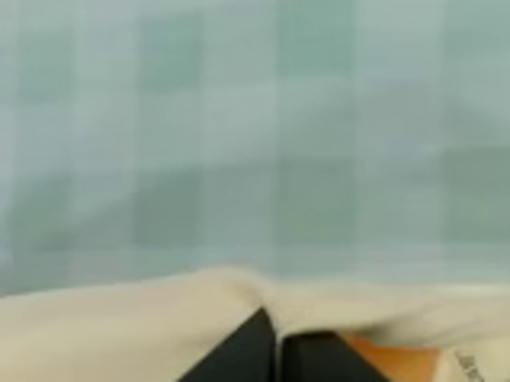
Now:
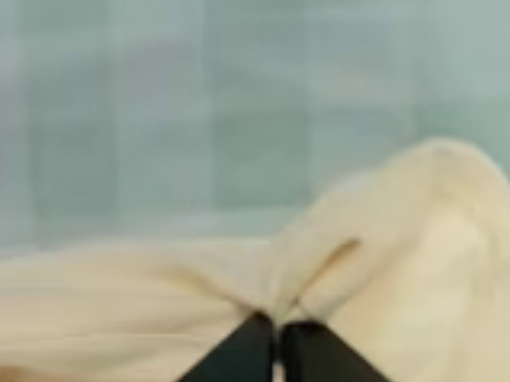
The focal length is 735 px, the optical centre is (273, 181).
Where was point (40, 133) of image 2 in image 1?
[286, 154]
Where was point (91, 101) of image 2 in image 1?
[333, 127]
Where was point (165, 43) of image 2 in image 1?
[403, 76]
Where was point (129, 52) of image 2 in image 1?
[371, 85]
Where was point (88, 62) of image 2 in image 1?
[333, 93]
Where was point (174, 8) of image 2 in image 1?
[414, 46]
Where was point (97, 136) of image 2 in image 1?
[337, 157]
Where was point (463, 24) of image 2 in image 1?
out of view
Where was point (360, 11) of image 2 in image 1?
out of view
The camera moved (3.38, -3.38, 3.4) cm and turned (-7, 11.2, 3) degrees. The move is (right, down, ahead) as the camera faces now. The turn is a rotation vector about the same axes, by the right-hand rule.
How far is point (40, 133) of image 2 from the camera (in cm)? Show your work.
In image 1: (286, 154)
Lens distortion: small
With the camera's turn undone = (286, 154) rotated by (7, -11.2, -3) degrees = (136, 65)
Disparity in x = 136 − 40 = 96 px
Pixels from centre = 136 − 273 = -137 px
Depth = (focal length × move right − pixels from centre × move ahead) ÷ disparity = (735 × 3.38 − (-137) × 3.4) ÷ 96 = (2484.3 − (-465.8)) ÷ 96 = 2950.1 ÷ 96 = 30.7 cm
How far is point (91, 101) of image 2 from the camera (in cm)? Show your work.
In image 1: (333, 127)
Lens distortion: small
With the camera's turn undone = (333, 127) rotated by (7, -11.2, -3) degrees = (183, 35)
Disparity in x = 183 − 91 = 92 px
Pixels from centre = 183 − 273 = -90 px
Depth = (focal length × move right − pixels from centre × move ahead) ÷ disparity = (735 × 3.38 − (-90) × 3.4) ÷ 92 = (2484.3 − (-306)) ÷ 92 = 2790.3 ÷ 92 = 30.3 cm
